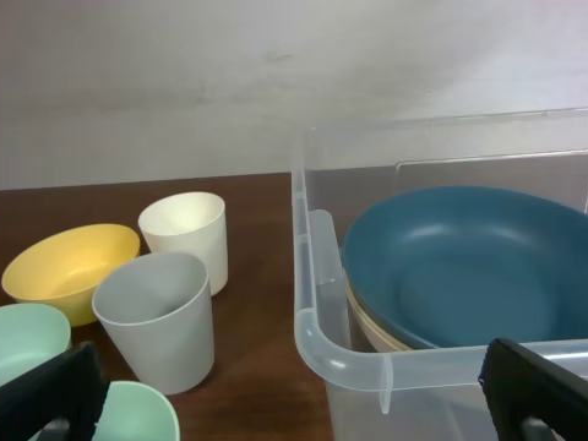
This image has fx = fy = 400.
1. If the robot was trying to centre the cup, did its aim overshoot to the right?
yes
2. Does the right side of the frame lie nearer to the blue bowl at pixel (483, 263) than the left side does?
yes
